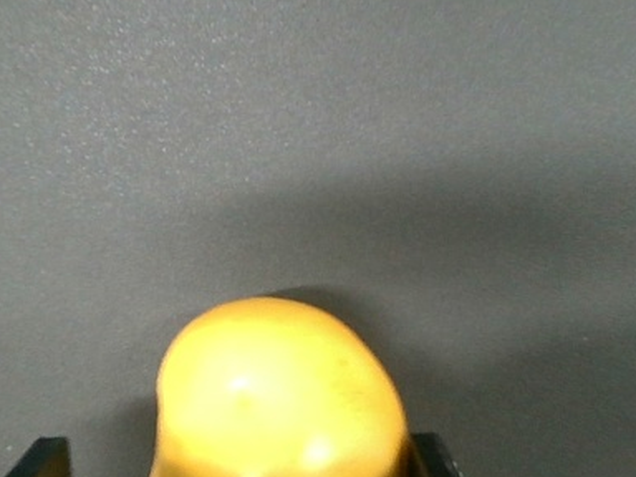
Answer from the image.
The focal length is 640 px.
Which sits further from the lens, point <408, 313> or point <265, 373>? Point <408, 313>
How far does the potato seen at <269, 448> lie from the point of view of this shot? Approximately 12.8 cm
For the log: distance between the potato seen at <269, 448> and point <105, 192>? Approximately 8.6 cm
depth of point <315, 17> Approximately 16.7 cm
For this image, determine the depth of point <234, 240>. Approximately 17.5 cm
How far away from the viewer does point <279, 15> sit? Approximately 16.7 cm
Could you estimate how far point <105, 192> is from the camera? Approximately 17.3 cm
